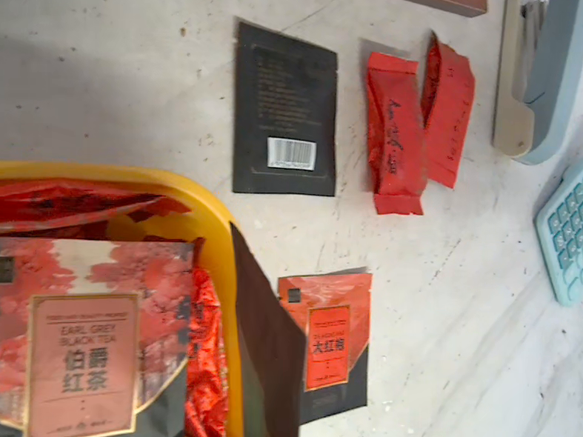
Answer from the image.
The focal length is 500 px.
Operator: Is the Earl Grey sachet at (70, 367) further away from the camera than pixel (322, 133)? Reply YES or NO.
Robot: NO
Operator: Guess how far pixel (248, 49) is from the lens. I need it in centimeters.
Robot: 28.7
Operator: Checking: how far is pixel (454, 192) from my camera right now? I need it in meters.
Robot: 0.419
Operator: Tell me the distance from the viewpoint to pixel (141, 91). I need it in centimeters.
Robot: 25.1
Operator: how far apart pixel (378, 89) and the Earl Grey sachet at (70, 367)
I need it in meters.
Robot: 0.246
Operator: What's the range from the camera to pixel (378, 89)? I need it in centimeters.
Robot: 33.5
